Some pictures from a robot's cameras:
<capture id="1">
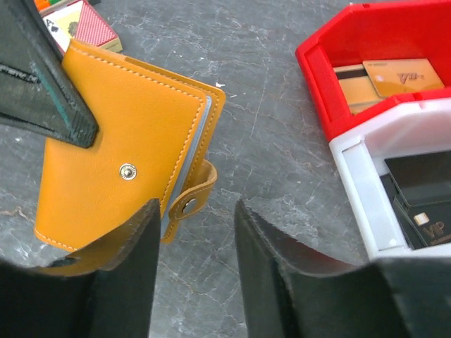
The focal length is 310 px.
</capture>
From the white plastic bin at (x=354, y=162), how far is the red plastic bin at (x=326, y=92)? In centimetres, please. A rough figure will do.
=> approx. 8 centimeters
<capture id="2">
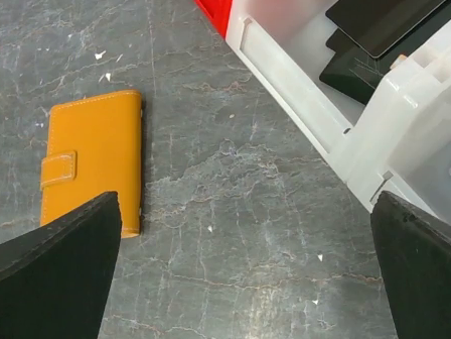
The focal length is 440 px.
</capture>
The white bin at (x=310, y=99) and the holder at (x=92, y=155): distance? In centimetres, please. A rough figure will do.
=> approx. 16 centimeters
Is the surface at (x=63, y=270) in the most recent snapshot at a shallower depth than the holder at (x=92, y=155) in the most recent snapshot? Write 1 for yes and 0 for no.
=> 1
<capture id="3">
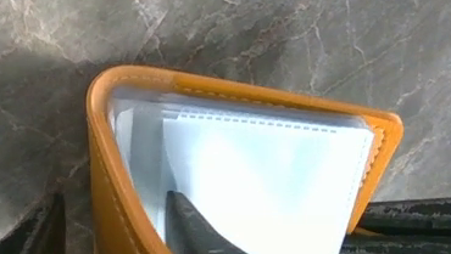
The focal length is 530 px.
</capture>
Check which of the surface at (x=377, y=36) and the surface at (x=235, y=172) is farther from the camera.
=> the surface at (x=377, y=36)
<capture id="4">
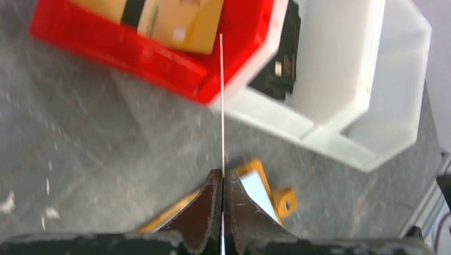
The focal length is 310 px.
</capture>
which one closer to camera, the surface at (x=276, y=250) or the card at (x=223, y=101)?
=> the surface at (x=276, y=250)
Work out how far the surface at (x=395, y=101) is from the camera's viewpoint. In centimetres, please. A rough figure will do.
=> approx. 36 centimeters
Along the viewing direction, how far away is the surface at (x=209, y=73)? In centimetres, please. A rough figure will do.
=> approx. 22 centimeters
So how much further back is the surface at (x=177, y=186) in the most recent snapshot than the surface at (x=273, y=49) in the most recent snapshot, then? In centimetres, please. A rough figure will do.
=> approx. 4 centimeters
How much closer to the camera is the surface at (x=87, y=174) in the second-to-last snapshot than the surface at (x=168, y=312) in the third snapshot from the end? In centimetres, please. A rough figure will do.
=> 12 centimeters
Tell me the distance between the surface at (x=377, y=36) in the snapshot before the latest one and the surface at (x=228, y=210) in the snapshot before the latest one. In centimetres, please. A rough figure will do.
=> approx. 11 centimeters
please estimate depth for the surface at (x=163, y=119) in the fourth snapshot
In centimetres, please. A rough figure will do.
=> approx. 24 centimeters
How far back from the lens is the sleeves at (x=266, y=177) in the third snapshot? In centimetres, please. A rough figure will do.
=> approx. 14 centimeters
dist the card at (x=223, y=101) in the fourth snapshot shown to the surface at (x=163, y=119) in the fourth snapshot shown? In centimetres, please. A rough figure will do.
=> approx. 5 centimeters
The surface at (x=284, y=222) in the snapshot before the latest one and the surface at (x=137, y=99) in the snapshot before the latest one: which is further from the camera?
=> the surface at (x=284, y=222) in the snapshot before the latest one
